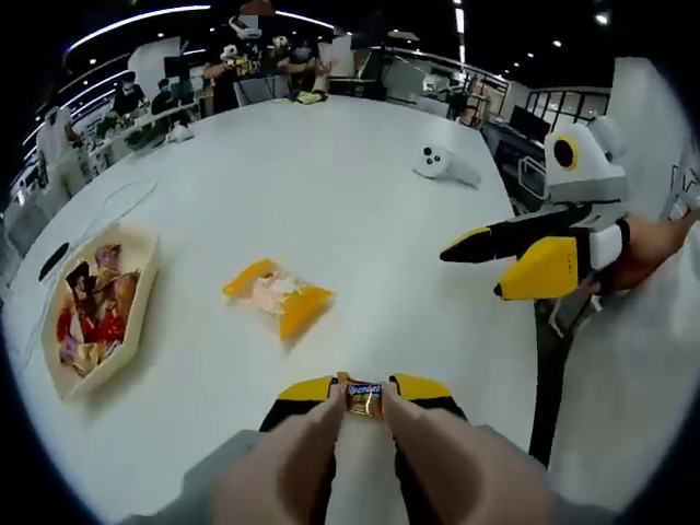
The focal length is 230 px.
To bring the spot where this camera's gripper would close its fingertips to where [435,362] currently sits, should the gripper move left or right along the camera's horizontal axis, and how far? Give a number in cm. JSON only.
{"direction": "right", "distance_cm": 5.8}

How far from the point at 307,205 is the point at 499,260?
0.235 metres

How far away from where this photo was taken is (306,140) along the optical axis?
1.414 feet

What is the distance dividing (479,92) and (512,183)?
380.7cm

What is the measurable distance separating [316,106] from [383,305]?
3.136 ft

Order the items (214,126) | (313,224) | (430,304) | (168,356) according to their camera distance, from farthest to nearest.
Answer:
1. (214,126)
2. (313,224)
3. (430,304)
4. (168,356)

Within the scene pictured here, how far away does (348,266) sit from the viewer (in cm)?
20.2

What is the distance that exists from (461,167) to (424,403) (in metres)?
0.395

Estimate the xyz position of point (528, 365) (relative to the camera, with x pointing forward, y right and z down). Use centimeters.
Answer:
(14.8, 14.9, 8.4)

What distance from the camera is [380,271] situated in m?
0.203

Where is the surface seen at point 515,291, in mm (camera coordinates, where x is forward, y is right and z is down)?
(103, 84, 12)

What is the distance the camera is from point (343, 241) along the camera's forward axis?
0.735ft

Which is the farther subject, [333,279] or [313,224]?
[313,224]

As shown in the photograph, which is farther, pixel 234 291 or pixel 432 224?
pixel 432 224

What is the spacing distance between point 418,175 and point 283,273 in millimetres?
298

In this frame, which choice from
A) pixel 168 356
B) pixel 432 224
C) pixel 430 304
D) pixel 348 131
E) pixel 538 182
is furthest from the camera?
pixel 538 182

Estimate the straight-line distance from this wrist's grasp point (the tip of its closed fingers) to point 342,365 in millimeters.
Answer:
23

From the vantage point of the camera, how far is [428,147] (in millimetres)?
355

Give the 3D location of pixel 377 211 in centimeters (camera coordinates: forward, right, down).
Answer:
(26.7, 2.4, -6.8)

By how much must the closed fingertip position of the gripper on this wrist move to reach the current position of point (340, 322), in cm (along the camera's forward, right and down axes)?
(4.0, -1.0, -1.2)

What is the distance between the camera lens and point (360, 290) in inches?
7.33

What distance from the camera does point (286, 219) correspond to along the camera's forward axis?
0.238 m

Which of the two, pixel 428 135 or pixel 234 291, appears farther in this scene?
pixel 428 135

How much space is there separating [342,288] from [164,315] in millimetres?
157

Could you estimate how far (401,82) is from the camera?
4.195 metres

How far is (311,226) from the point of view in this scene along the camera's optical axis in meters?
0.233

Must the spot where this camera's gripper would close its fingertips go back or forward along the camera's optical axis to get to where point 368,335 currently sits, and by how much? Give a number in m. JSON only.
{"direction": "forward", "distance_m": 0.036}
